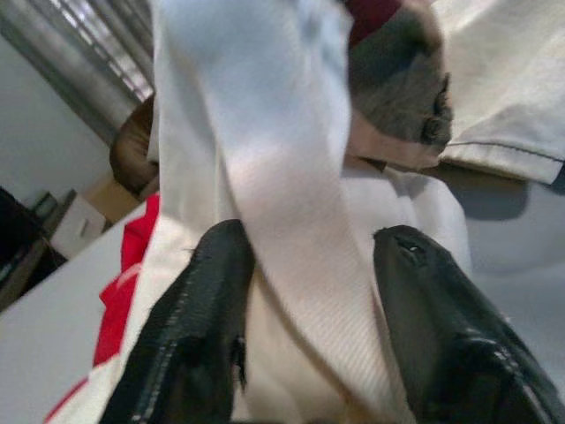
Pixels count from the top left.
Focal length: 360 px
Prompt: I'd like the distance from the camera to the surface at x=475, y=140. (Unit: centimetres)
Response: Approximately 19.8 centimetres

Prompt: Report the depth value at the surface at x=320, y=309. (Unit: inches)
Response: Approximately 3.5 inches

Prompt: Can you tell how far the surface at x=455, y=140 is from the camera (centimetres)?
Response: Approximately 21.2 centimetres

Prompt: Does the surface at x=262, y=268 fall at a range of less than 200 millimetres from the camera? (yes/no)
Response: Yes

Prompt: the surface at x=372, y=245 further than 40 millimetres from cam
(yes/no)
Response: Yes

